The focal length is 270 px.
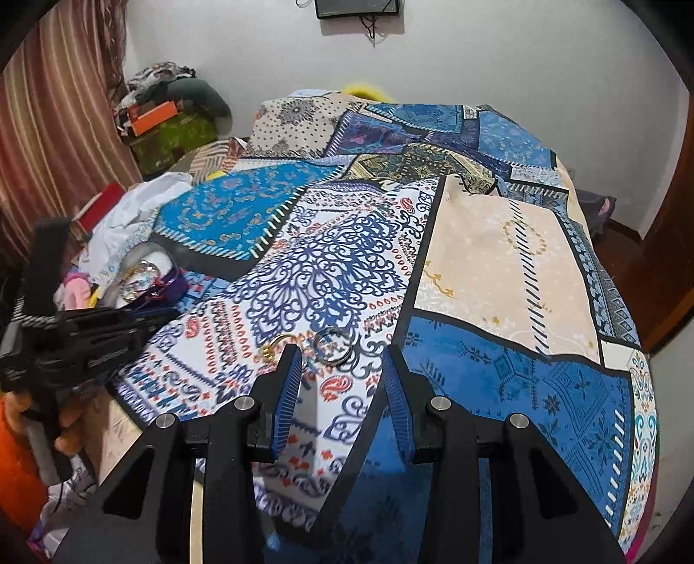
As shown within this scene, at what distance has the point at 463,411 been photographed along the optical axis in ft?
0.233

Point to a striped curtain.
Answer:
(57, 113)

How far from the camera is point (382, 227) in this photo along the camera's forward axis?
20.4cm

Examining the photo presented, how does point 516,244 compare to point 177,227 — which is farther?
point 177,227

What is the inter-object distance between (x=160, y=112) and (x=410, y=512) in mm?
1743

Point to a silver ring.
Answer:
(332, 345)

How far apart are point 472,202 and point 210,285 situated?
0.292 meters

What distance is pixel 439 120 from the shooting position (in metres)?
0.591

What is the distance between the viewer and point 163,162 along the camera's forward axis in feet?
4.152

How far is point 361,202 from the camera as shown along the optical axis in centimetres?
28.2

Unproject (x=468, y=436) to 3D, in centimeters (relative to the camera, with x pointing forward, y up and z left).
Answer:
(6.0, -4.2, -3.7)

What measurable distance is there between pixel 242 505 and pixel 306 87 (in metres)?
1.637

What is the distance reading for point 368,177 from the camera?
0.382 metres

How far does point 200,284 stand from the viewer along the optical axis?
0.816 ft

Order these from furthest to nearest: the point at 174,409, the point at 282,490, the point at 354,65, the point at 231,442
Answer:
the point at 354,65 > the point at 174,409 > the point at 282,490 > the point at 231,442

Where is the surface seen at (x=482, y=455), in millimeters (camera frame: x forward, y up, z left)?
(62, -52, -44)

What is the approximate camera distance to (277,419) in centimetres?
7.5

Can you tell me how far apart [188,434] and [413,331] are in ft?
0.407

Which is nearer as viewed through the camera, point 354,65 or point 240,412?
point 240,412
